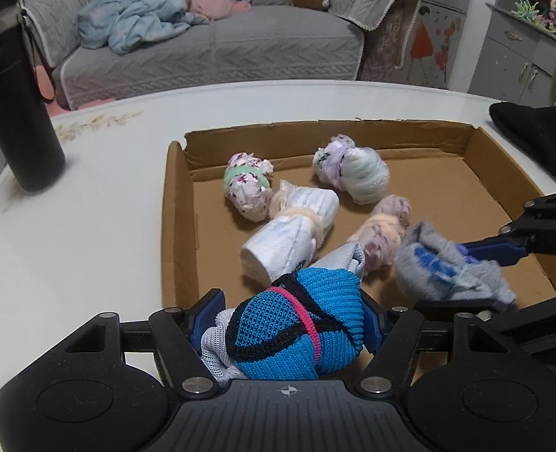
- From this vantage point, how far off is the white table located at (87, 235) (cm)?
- I'd estimate 22.7 cm.
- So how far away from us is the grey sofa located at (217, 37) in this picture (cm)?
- The depth is 91.7 cm.
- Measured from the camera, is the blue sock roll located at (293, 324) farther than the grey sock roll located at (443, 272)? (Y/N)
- N.
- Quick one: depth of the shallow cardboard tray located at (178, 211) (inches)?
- Its depth is about 7.6 in.
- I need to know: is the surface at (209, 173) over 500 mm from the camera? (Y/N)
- N.
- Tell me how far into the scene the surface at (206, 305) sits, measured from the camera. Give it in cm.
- Looks like 12.3 cm.
